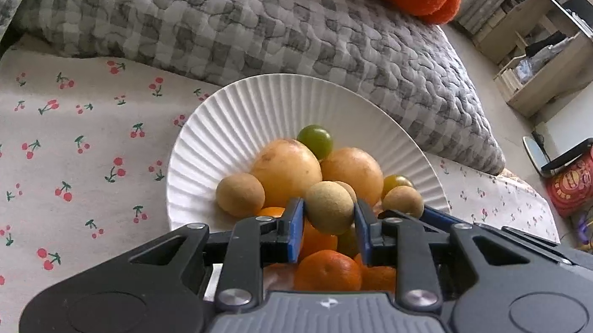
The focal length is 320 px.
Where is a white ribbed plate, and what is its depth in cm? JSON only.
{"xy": [237, 123], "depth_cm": 20.7}
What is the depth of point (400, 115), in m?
0.315
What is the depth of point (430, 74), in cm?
33.3
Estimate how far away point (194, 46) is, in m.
0.228
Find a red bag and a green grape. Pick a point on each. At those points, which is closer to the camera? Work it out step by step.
Red bag: pixel (575, 182), depth ~ 122.4 cm
Green grape: pixel (315, 140), depth ~ 22.3 cm
Depths: 22.3 < 122.4
Closer to the camera: green grape
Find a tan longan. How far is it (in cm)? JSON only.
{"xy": [330, 207], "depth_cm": 14.3}
